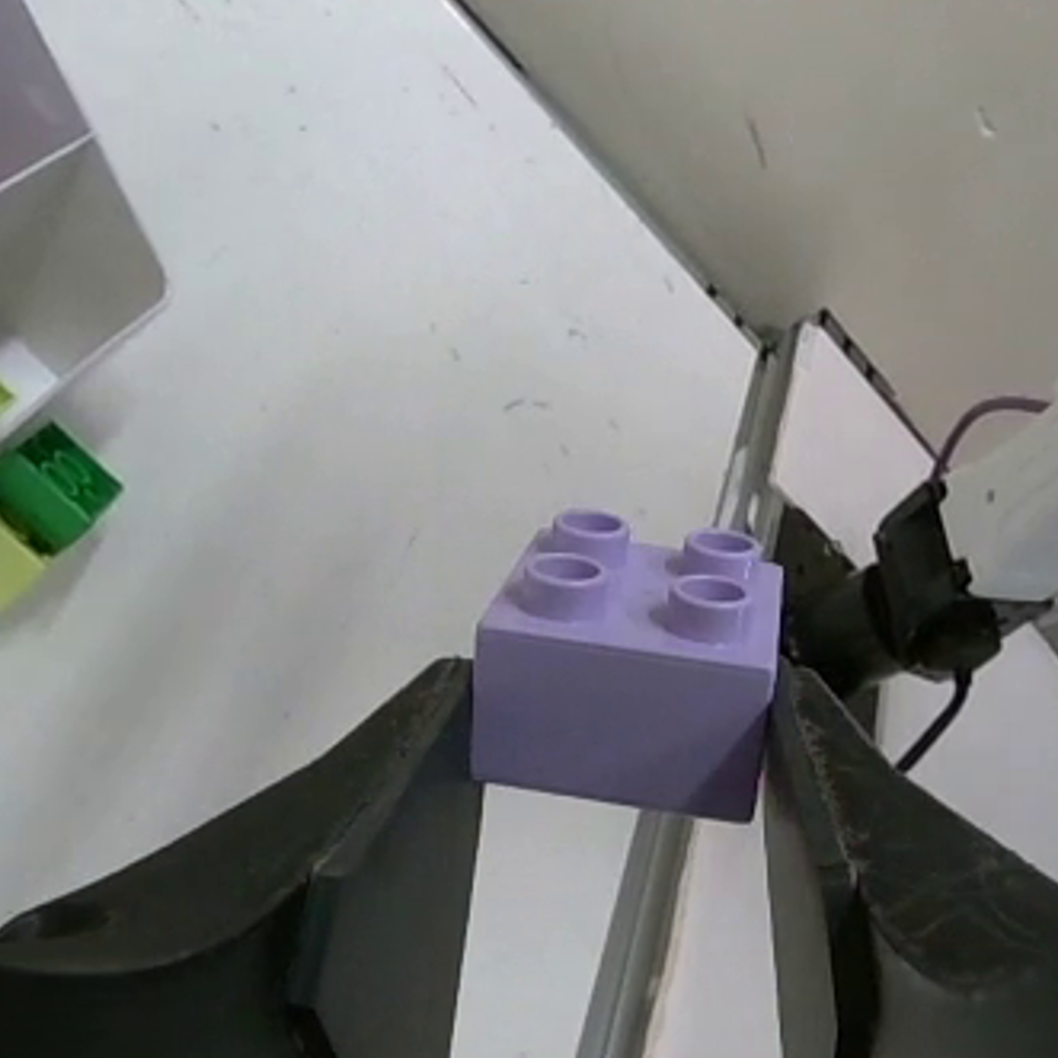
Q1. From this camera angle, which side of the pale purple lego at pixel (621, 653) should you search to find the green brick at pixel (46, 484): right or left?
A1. left

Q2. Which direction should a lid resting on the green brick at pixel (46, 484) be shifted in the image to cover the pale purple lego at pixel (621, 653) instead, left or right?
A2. right

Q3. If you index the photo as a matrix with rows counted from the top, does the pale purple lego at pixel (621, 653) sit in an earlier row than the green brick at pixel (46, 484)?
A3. no

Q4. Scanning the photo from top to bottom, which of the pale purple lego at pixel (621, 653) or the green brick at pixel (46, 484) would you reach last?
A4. the pale purple lego

